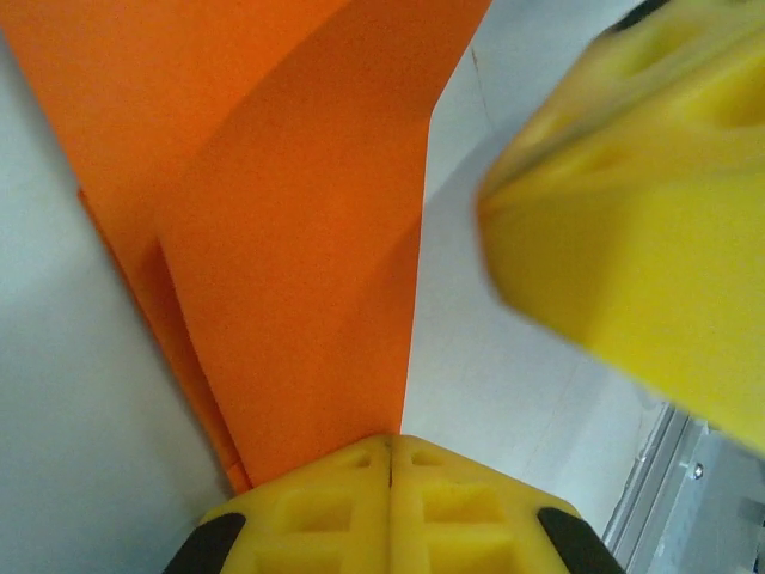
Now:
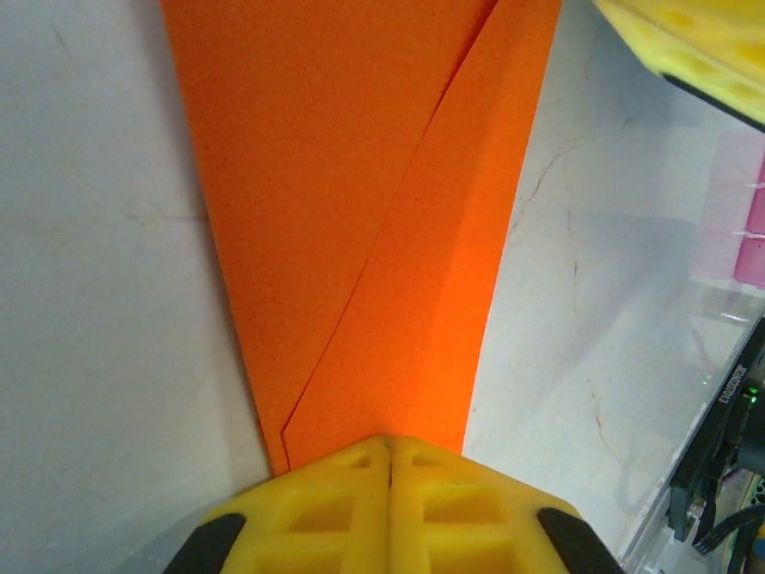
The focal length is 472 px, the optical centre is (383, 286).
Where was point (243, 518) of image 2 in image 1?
on the gripper
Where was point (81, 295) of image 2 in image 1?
out of view
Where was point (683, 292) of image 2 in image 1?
hidden
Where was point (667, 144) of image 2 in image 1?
out of view
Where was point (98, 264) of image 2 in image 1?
out of view
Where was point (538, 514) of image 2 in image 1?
on the gripper
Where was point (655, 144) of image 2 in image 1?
out of view
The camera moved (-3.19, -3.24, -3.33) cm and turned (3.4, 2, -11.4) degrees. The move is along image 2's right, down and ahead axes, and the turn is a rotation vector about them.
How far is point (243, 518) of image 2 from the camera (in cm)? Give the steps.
Same point in image 1: it moves with the camera, so can't triangulate
Depth by eye ≈ 6.3 cm
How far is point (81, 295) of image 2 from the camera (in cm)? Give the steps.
Same point in image 1: out of view, so can't triangulate
Depth by eye ≈ 5.2 cm
